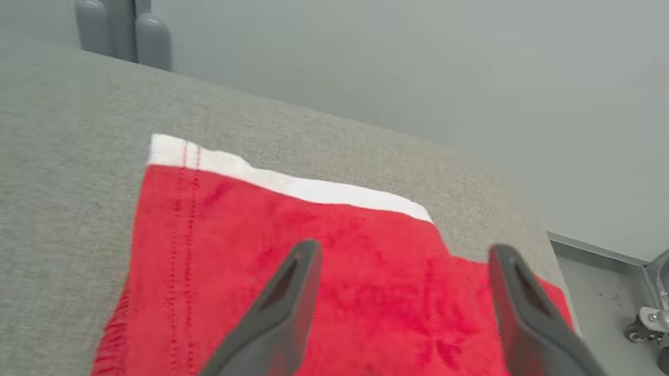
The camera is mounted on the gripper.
the spot at (256, 372) depth from viewpoint: 7 cm.
farther one between the spot at (240, 111) and the spot at (2, 224): The spot at (240, 111).
depth reading for the spot at (366, 45): 58 cm.
the spot at (585, 194) → the spot at (2, 224) length: 81 cm.
distance from camera to the spot at (567, 149): 67 cm.
